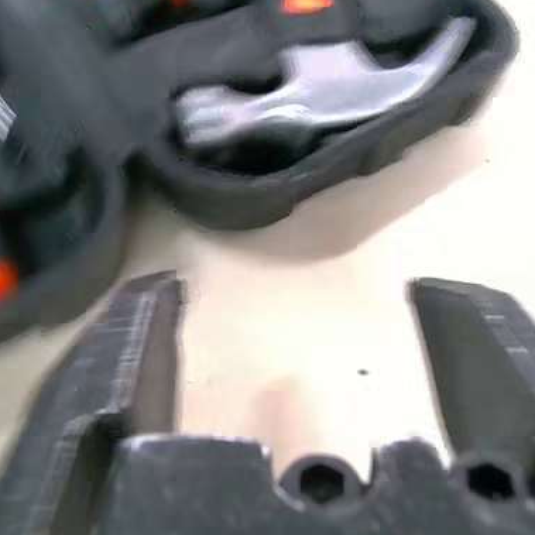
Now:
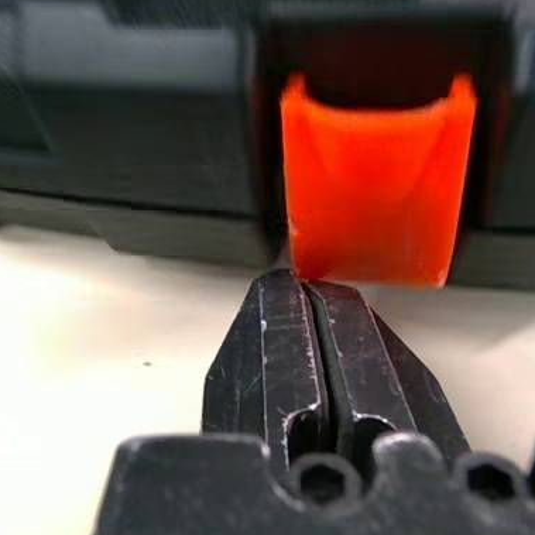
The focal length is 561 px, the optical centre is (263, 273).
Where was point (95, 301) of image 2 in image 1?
out of view
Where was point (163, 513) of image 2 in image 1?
on the gripper
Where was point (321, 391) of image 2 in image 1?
on the gripper
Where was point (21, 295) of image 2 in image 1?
out of view
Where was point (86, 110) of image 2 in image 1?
out of view
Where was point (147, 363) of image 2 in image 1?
out of view
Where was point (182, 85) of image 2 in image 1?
out of view
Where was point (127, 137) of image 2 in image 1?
out of view
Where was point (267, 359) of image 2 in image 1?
on the gripper
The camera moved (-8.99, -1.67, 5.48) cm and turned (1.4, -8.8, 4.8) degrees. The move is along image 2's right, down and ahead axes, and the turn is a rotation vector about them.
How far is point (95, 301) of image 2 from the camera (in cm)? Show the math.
Match in image 1: out of view, so can't triangulate
Depth ≈ 12.1 cm
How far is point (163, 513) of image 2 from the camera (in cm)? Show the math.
Match in image 1: it moves with the camera, so can't triangulate
Depth ≈ 4.7 cm
